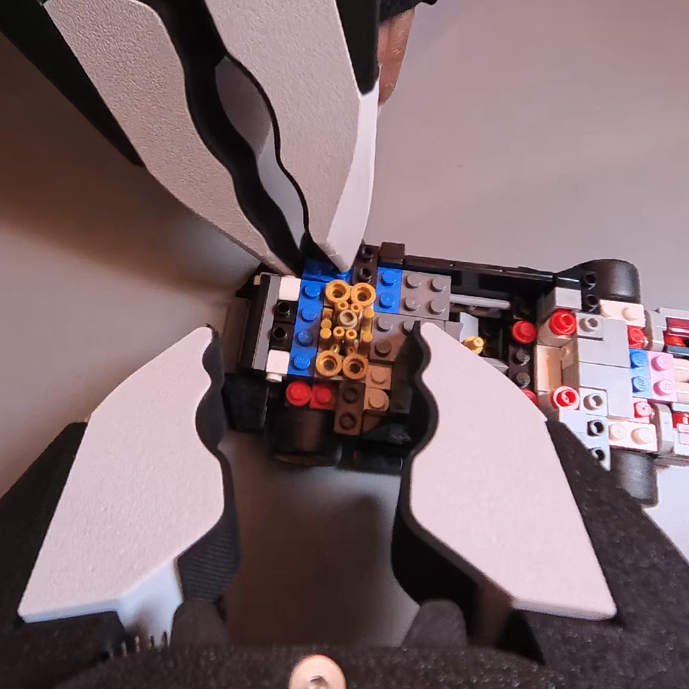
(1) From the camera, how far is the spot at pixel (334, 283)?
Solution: About 14.8cm
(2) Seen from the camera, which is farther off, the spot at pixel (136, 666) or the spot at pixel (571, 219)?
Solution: The spot at pixel (571, 219)
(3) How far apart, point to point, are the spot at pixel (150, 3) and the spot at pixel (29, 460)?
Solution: About 13.8cm
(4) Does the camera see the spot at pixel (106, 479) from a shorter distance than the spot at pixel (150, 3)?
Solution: Yep
